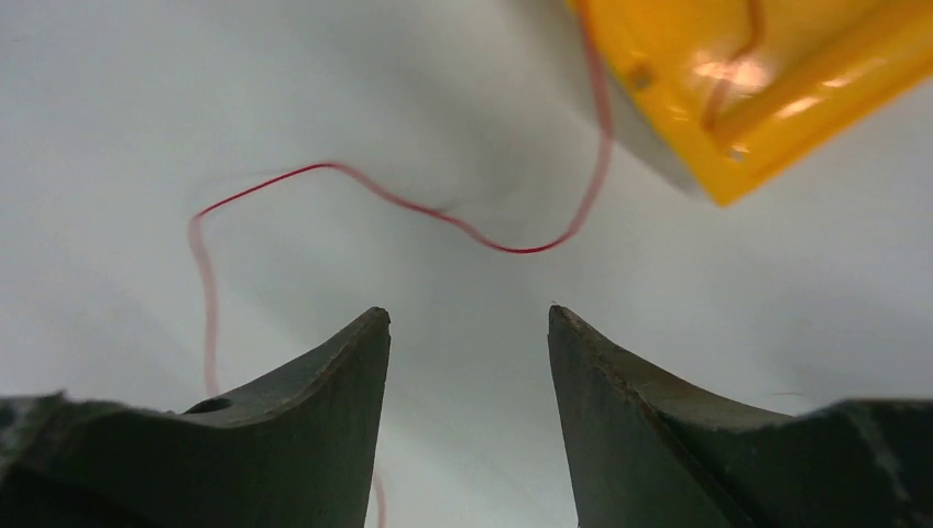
Input: You're trying to reach the yellow block near (748, 77). Move left or right?
Output: right
Input: camera to the yellow block near (748, 77) distance pls
Give it in centimeters. Number only.
Output: 18.8
